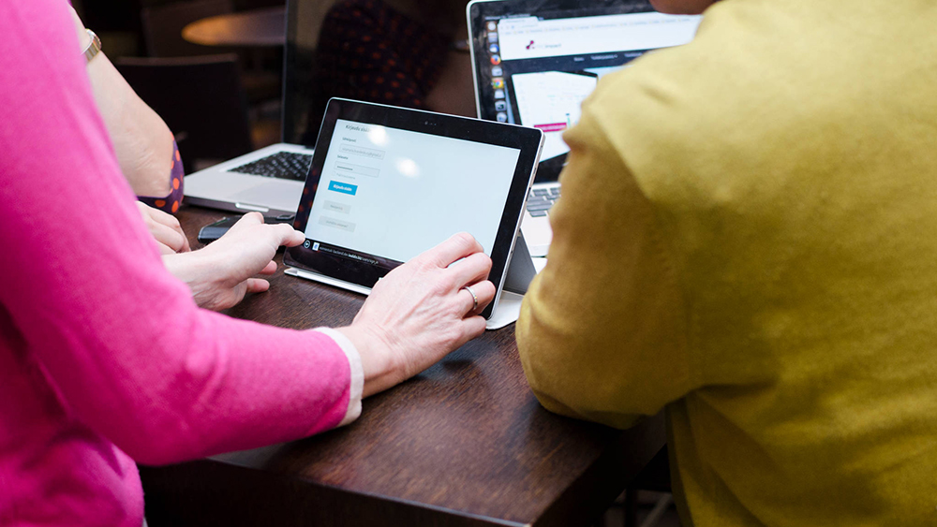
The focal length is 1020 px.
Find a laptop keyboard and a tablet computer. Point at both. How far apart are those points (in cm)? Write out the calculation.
Laptop keyboard: at (278, 166), depth ~ 140.6 cm
Tablet computer: at (409, 190), depth ~ 101.1 cm
Difference in the image plane ~ 21.2 cm
Depth difference = 140.6 - 101.1 = 39.5 cm
Distance = sqrt(difference in the image plane**2 + depth difference**2) = sqrt(21.2**2 + 39.5**2) = 44.8 cm
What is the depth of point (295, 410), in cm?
76.9
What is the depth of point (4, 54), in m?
0.66
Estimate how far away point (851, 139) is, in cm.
69.7
